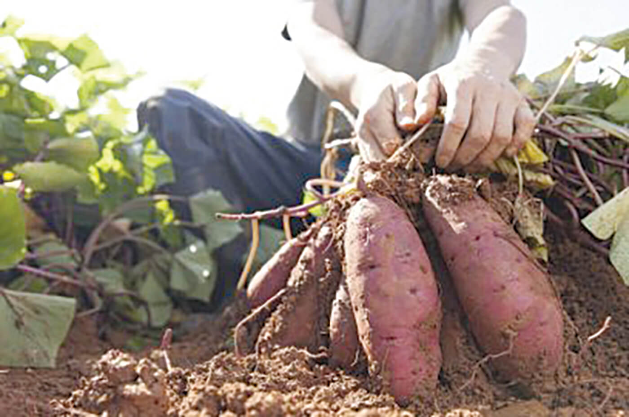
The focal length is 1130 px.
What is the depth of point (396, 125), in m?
1.210
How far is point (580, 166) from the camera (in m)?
1.304
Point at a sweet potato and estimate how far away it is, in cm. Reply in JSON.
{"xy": [392, 298], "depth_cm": 105.9}
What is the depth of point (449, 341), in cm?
110.1
